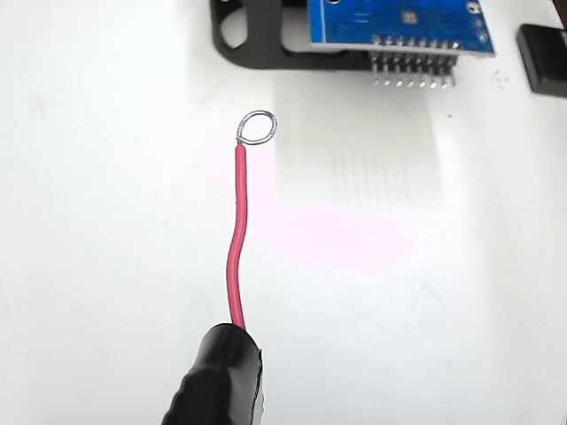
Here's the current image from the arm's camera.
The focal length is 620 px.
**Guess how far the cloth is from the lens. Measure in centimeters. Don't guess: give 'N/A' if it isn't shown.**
N/A

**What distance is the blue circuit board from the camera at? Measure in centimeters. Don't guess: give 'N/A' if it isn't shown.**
It's 27 cm away.

